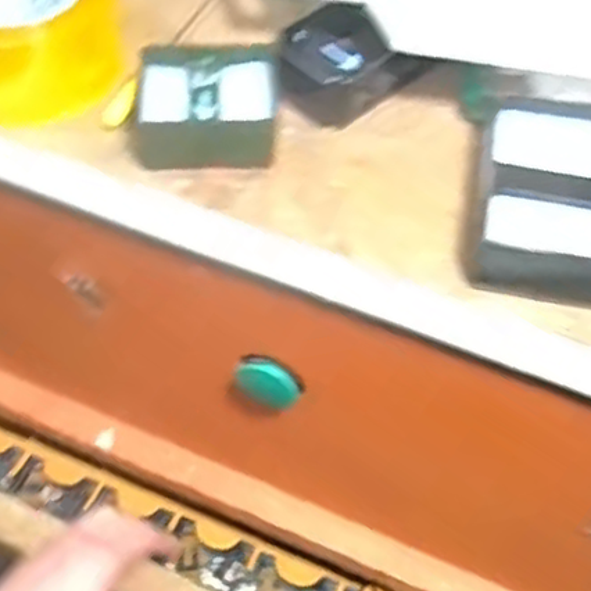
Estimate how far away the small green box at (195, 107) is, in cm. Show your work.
Edges: (134, 108), (278, 108)
Physical span ≈ 8.1 cm
Span in pixels = 278 − 134 = 144 px
Focal length ≈ 870 px
Depth = focal length × physical span ÷ span in pixels = 870 × 8.1 ÷ 144 = 48.9 cm
